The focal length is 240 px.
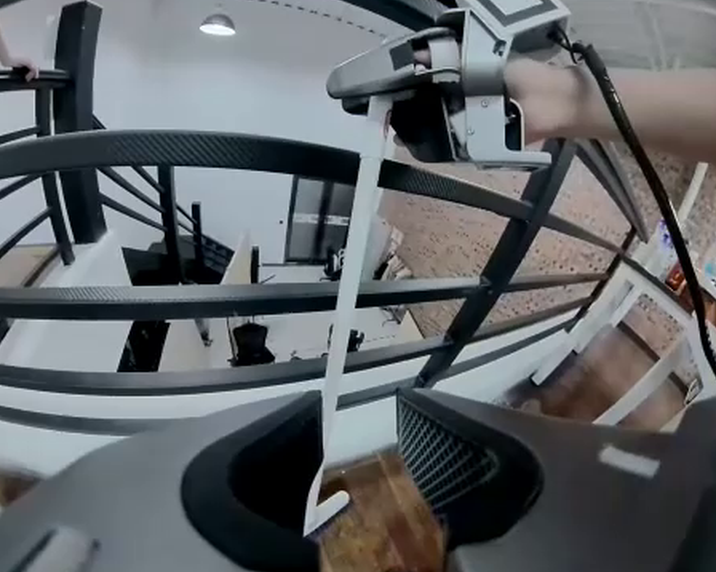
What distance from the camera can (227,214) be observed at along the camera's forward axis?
4898mm

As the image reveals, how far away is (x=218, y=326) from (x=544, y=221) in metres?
4.80

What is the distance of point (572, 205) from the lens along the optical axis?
7.957ft

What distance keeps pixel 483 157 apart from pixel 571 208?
3659 mm

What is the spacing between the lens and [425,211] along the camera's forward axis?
16.427 ft

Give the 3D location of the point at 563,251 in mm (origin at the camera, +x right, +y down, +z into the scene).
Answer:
(2738, -433, 2634)

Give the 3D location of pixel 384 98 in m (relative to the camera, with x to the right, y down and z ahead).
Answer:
(0.022, -0.155, 0.167)

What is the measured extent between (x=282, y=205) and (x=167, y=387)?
18.753ft

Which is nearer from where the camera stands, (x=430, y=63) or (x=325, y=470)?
(x=430, y=63)

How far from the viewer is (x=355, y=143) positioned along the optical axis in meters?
5.16

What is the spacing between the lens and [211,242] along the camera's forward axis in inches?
181.81

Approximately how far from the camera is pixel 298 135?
14.870ft

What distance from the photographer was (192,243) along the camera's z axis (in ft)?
13.07

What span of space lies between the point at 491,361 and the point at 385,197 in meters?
6.09

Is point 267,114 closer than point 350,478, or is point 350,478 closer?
point 350,478

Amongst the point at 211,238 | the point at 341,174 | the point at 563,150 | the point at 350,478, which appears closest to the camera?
the point at 341,174

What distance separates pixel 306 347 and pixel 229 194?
365.3cm

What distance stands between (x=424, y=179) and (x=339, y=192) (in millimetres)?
6232

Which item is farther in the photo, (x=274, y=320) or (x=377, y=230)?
(x=377, y=230)

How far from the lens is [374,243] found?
645.8 cm

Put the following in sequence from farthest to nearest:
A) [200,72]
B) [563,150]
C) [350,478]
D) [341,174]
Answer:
[200,72] → [350,478] → [563,150] → [341,174]

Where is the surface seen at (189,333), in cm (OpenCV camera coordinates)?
(-234.4, 67.8, 293.2)

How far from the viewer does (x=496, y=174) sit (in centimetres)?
338.7
